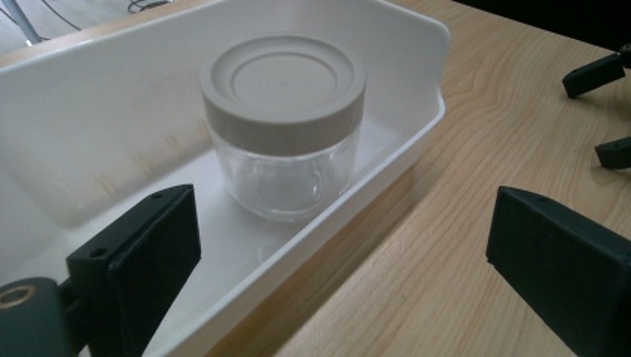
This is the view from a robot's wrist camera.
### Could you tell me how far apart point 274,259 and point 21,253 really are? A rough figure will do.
Approx. 15cm

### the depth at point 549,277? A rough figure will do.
Approx. 7cm

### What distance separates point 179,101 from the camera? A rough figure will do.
Approx. 22cm

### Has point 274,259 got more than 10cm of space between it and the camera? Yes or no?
Yes

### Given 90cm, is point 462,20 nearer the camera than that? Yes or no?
Yes

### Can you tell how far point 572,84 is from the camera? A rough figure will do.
Approx. 29cm

